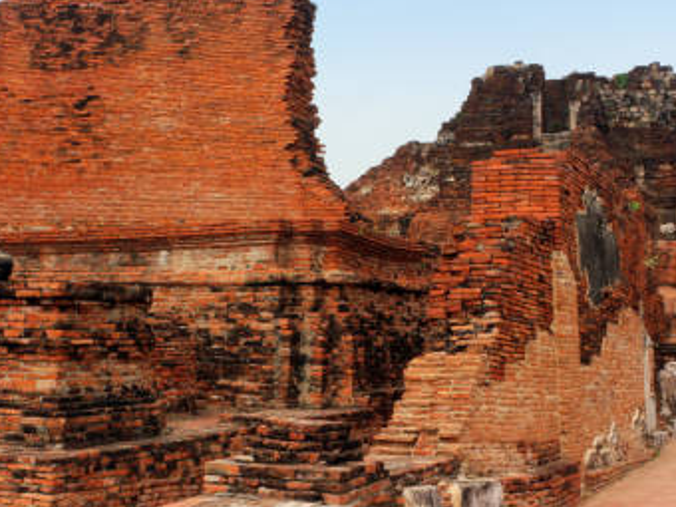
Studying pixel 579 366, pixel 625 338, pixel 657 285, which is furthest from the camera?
pixel 657 285

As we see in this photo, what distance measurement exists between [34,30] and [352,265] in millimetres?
4761

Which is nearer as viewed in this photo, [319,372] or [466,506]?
[466,506]

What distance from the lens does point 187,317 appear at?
930cm

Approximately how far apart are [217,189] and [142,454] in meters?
4.30

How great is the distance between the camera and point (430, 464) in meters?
6.30

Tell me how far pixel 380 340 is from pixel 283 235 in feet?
5.17

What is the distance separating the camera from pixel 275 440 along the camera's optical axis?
504cm

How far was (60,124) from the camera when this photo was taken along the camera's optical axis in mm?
10843

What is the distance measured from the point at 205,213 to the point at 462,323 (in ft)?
11.6

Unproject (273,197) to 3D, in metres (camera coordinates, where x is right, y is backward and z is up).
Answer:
(-0.65, -9.94, 0.56)

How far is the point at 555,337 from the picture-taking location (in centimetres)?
824

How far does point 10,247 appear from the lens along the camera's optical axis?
1034 centimetres

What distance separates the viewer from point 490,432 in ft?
23.6

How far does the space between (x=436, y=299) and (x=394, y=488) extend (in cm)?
238

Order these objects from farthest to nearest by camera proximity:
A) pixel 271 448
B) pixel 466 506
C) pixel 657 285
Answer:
pixel 657 285 > pixel 466 506 > pixel 271 448

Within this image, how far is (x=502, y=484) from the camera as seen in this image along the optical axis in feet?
22.3

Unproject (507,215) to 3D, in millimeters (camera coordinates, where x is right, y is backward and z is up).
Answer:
(1352, -7992, 303)

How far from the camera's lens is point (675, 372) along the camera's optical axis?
12.5 meters

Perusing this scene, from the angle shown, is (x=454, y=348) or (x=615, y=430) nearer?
(x=454, y=348)

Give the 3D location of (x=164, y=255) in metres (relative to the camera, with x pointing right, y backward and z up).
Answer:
(-1.68, -9.54, -0.02)

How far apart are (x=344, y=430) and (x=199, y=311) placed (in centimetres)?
442

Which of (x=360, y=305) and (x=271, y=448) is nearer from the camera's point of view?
(x=271, y=448)
